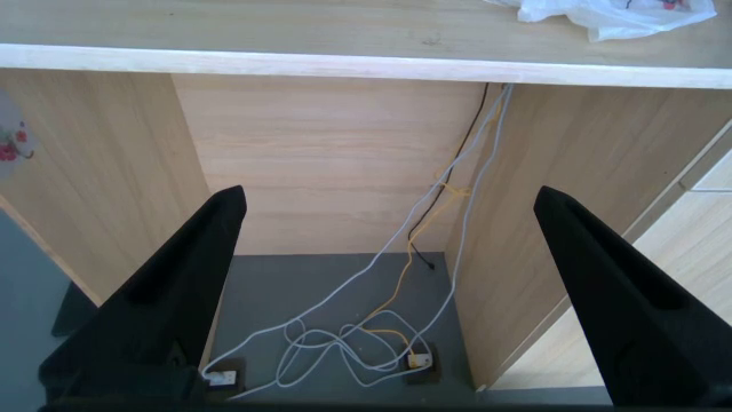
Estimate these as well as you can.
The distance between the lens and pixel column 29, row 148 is four hundred fifty-seven millimetres.
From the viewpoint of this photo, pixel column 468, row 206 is one thousand one hundred thirty-seven millimetres away.
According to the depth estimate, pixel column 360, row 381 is one thousand one hundred three millimetres from the camera.
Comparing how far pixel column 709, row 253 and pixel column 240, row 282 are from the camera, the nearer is pixel column 709, row 253.
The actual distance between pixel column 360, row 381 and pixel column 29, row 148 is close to nine hundred forty-two millimetres.
